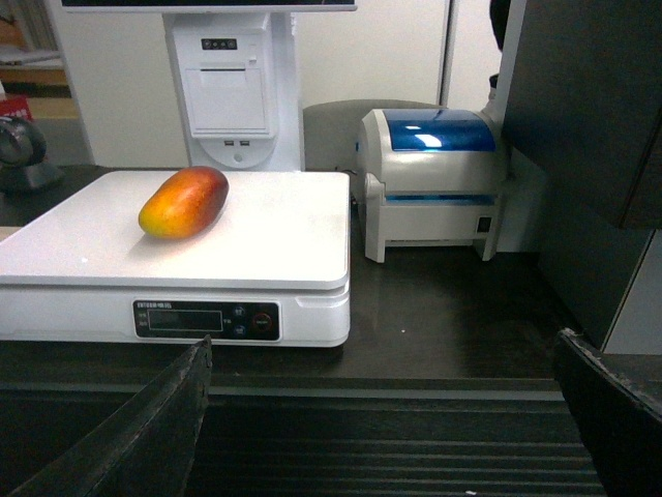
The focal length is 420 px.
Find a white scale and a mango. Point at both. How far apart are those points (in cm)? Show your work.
White scale: at (81, 287), depth ~ 37.2 cm
Mango: at (189, 201), depth ~ 40.3 cm
Offset across the image ~ 11.8 cm
Depth offset = 40.3 - 37.2 = 3.1 cm
Distance = sqrt(offset across the image**2 + depth offset**2) = sqrt(11.8**2 + 3.1**2) = 12.2 cm
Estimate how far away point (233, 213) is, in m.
0.48
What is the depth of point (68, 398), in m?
0.39
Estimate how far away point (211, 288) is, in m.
0.37
